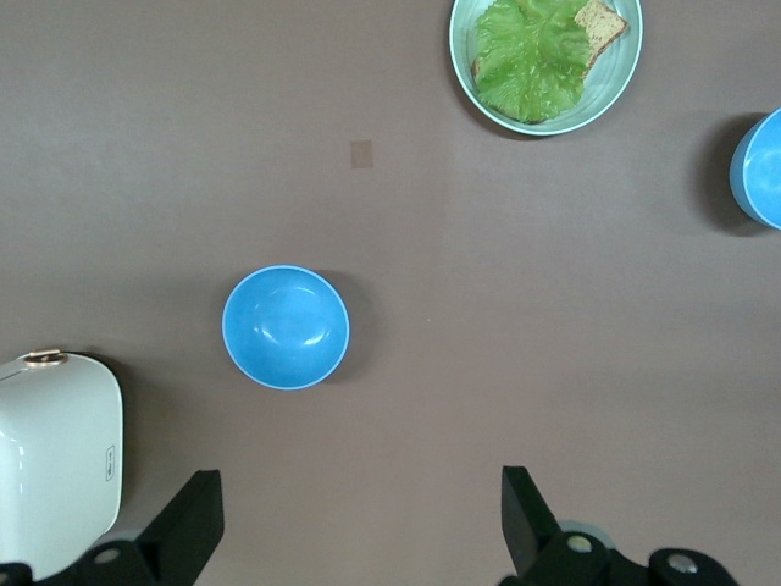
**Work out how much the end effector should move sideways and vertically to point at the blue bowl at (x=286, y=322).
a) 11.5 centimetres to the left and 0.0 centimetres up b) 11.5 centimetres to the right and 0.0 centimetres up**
a

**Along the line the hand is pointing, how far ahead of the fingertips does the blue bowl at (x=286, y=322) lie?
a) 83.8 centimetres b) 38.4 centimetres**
b

